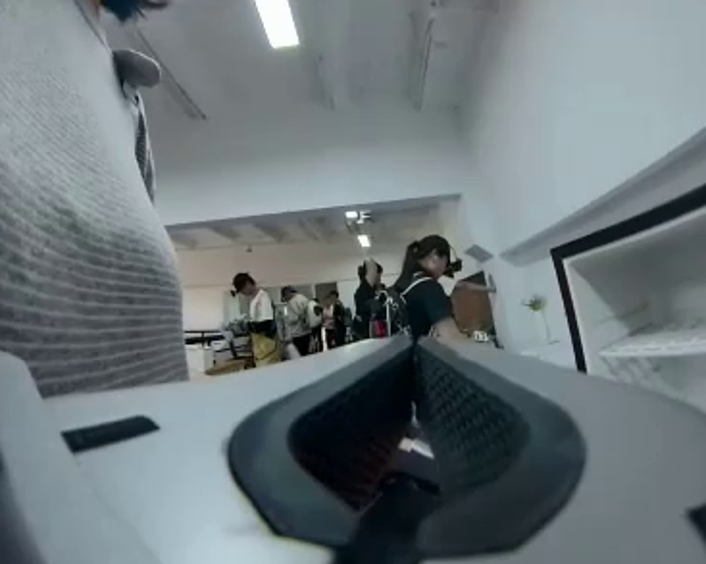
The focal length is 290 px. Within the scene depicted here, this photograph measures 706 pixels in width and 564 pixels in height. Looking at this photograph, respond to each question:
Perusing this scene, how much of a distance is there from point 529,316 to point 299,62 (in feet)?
9.903

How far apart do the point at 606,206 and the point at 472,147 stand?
165.1cm

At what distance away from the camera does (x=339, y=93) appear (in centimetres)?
247.6

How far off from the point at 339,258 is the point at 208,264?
2487mm

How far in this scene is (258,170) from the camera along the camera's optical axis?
108.14 inches

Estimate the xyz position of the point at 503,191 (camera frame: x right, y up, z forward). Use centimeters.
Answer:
(117.2, 66.9, 198.1)

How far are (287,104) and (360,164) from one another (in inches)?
43.95

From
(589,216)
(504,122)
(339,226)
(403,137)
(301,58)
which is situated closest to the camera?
(589,216)

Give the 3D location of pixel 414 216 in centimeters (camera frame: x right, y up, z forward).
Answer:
(97.1, 102.2, 445.7)

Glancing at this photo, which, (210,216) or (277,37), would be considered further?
(210,216)

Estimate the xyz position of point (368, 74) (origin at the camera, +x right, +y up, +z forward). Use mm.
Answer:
(78, 1934, 2266)

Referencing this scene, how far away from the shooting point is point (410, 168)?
2.557m

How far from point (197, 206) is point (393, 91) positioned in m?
2.379

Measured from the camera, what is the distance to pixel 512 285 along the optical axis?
2230 millimetres

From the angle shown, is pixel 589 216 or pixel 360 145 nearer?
pixel 589 216

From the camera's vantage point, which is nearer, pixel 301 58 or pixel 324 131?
pixel 301 58

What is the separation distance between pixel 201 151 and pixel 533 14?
3322 millimetres

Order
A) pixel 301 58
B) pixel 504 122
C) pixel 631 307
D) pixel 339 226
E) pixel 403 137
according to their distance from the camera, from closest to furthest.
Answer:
pixel 631 307 → pixel 504 122 → pixel 301 58 → pixel 403 137 → pixel 339 226

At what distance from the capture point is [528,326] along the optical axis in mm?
2133

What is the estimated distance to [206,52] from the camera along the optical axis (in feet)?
6.406

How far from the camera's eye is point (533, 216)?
1.612m

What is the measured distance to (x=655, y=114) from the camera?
1.784ft

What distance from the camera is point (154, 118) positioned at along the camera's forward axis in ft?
9.283
